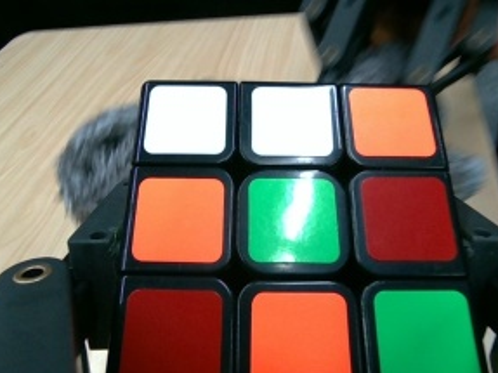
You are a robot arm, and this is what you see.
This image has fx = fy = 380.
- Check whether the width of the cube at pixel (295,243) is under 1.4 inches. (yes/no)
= yes
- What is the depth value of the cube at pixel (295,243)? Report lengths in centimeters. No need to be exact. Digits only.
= 7
